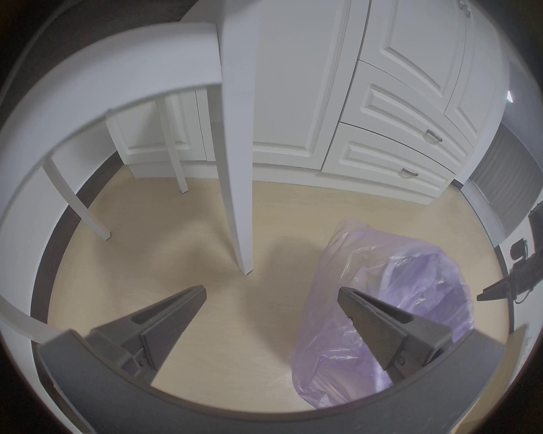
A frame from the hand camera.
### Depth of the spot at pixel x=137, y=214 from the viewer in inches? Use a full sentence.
Seen from the camera, the spot at pixel x=137, y=214 lies at a depth of 16 inches.

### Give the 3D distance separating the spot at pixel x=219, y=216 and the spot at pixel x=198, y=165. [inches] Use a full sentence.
The Euclidean distance from the spot at pixel x=219, y=216 to the spot at pixel x=198, y=165 measures 9 inches.

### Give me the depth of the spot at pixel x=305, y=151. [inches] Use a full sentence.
The distance between the lens and the spot at pixel x=305, y=151 is 17 inches.

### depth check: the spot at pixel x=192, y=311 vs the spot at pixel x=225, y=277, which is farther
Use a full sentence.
Comparing how far the spot at pixel x=192, y=311 and the spot at pixel x=225, y=277 are from the camera, the farther is the spot at pixel x=225, y=277.

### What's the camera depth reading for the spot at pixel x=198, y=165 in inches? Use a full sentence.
Looking through the camera, the spot at pixel x=198, y=165 is about 19 inches away.

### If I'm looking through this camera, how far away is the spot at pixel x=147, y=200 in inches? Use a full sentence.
The spot at pixel x=147, y=200 is at a depth of 17 inches.

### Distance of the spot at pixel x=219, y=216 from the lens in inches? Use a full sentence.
In camera coordinates, the spot at pixel x=219, y=216 has a depth of 17 inches.

